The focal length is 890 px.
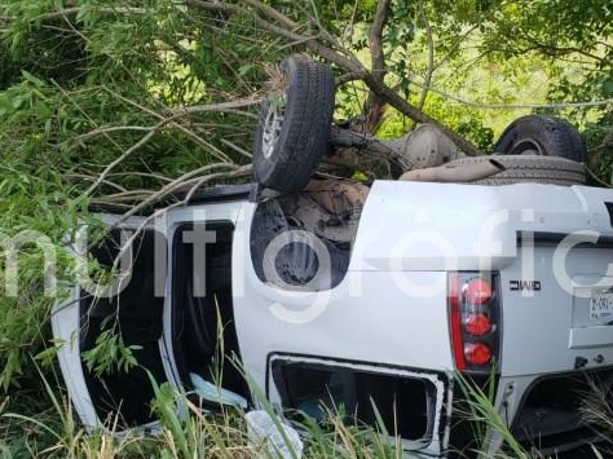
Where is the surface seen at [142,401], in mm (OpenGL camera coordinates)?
(-867, -913, -4730)

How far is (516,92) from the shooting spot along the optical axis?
10.7 meters

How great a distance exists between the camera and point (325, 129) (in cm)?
420

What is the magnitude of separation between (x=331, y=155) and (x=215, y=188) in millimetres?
630

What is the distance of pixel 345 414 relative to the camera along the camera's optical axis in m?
3.69

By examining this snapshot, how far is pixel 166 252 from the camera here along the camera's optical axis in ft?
15.8

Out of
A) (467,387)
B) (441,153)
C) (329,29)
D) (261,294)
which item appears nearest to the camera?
(467,387)

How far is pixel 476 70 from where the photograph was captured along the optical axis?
10.4 metres

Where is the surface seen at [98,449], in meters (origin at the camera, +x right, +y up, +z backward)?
(-0.78, -0.83, -3.36)

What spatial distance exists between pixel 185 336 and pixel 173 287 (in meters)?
0.34

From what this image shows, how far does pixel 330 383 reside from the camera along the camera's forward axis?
3.88m

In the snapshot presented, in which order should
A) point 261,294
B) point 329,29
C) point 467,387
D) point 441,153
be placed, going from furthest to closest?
point 329,29, point 441,153, point 261,294, point 467,387

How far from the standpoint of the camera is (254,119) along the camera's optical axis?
5.70 meters

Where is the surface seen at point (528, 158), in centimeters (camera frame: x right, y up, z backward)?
(101, 33, -407)

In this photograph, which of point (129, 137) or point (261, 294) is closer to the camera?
point (261, 294)

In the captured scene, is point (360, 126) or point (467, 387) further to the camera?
point (360, 126)

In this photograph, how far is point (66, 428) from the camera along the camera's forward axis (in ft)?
11.2

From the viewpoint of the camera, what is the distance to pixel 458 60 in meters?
9.42

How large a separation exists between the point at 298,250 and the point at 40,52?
9.41ft

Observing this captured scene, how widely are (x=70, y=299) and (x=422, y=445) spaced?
193 cm

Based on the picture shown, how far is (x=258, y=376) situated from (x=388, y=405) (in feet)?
2.38

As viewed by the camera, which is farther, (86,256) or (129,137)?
(129,137)

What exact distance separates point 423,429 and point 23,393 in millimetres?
2788
